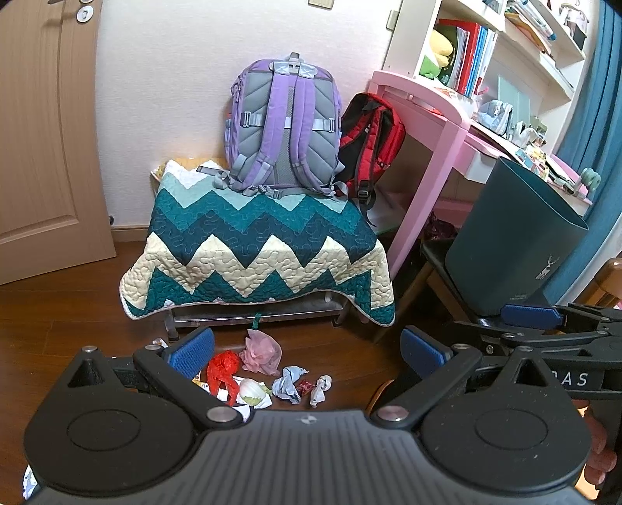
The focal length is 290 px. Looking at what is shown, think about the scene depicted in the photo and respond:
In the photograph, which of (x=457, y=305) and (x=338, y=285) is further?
(x=338, y=285)

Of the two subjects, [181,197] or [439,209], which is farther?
[439,209]

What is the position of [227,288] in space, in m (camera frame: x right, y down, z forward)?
(-0.194, 0.068, 0.681)

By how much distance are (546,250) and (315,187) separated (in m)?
0.648

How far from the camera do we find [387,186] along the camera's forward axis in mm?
1237

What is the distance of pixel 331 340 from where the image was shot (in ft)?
3.148

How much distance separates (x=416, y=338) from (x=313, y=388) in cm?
74.7

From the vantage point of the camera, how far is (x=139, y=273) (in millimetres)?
562

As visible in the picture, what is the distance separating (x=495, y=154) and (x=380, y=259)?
411mm

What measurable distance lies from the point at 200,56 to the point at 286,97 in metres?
0.322

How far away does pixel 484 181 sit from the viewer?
1.942ft

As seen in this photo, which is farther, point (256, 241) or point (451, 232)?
point (451, 232)

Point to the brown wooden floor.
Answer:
[58,323]

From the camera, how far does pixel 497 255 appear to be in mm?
487

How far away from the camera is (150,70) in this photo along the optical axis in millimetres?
666

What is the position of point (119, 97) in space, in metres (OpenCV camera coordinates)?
(-0.608, -0.526, 0.682)

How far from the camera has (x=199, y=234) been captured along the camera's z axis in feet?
2.098

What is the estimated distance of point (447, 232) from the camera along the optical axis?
1.009 meters
